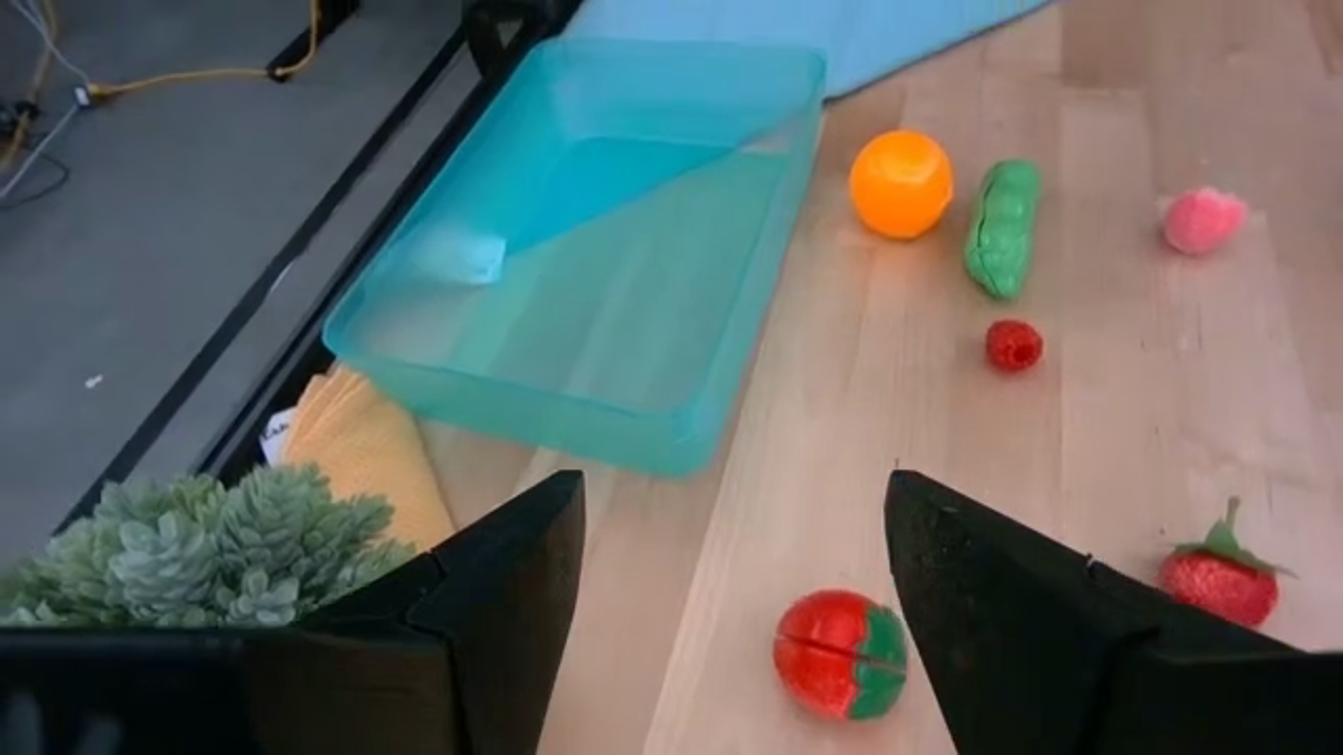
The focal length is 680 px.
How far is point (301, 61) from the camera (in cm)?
243.6
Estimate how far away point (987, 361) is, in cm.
32.5
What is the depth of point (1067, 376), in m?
0.31
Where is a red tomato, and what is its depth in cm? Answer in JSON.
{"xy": [842, 655], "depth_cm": 22.6}
